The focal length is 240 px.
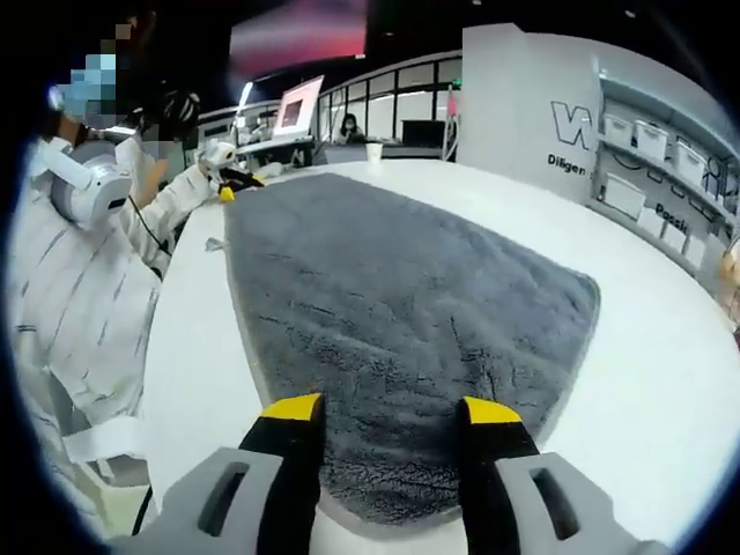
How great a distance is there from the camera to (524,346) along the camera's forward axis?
14.9cm

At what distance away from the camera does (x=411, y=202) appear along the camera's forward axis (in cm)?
41.7

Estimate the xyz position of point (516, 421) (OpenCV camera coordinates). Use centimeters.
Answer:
(5.4, 5.5, 7.9)

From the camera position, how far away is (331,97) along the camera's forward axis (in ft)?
16.869

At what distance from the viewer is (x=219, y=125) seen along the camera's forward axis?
4.194m

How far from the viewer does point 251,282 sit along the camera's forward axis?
20.5 cm

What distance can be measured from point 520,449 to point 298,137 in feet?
2.932

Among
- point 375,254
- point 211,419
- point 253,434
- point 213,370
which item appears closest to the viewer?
point 253,434

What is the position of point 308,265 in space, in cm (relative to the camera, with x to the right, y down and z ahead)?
(-7.3, -2.2, 23.1)

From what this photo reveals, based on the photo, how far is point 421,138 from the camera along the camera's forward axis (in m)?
3.305

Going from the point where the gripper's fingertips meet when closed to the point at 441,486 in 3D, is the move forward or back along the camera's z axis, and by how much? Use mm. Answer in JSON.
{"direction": "back", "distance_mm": 48}

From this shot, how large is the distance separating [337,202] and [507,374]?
381mm

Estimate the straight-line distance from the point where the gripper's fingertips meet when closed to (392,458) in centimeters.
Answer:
4.3

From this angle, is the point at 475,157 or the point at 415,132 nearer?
the point at 475,157

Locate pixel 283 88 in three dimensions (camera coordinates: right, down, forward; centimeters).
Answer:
(-256.0, -513.8, 433.6)

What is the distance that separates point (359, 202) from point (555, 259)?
32.8 centimetres

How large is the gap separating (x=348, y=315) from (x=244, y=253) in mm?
171

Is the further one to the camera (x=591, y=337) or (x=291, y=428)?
(x=591, y=337)

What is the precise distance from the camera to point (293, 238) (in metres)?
0.284

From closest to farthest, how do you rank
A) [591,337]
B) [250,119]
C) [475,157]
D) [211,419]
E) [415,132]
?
[211,419] → [591,337] → [475,157] → [415,132] → [250,119]

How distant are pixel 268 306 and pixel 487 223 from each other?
0.334 m

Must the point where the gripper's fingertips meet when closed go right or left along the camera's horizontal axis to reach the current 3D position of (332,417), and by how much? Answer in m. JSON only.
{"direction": "left", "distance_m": 0.037}

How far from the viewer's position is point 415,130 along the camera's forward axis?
337.9cm

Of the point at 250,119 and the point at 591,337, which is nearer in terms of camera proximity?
the point at 591,337

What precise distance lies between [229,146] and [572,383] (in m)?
0.749

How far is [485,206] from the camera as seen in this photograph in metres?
0.445

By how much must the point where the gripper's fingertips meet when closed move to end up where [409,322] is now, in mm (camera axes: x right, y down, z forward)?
(7, -31, 42)
